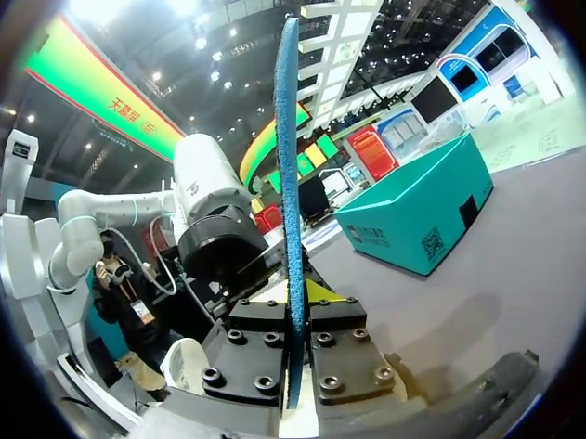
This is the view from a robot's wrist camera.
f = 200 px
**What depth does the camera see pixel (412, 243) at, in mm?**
Pixel (412, 243) sits about 260 mm away.

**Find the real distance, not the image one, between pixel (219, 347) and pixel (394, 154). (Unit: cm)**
Around 791.1 cm.

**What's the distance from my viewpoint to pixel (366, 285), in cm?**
Close to 37.0 cm.

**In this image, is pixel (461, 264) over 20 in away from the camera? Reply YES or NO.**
NO.

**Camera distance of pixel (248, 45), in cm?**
381.8 cm, roughly.

